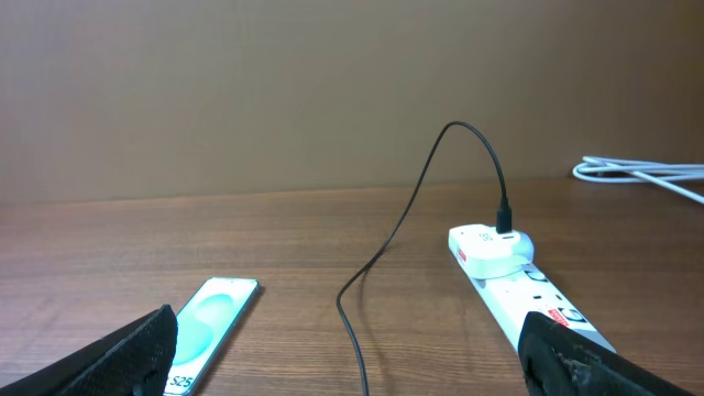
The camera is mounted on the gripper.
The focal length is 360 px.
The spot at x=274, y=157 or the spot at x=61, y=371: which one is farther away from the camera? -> the spot at x=274, y=157
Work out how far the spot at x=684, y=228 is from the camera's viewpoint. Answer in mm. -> That's 438 mm.
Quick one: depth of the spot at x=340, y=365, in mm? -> It's about 306 mm away.
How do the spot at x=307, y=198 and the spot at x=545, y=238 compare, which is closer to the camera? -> Should be the spot at x=545, y=238.
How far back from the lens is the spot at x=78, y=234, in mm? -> About 579 mm.
